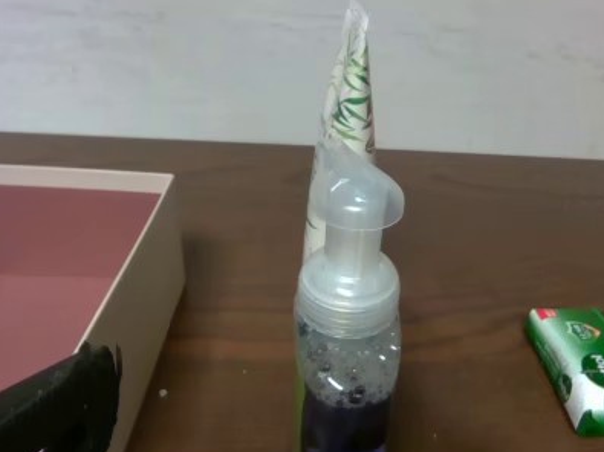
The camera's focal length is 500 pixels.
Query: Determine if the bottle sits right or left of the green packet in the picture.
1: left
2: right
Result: 1
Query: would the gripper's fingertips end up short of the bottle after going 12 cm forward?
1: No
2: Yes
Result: 1
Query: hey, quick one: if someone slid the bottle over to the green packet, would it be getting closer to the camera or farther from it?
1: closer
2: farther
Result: 2
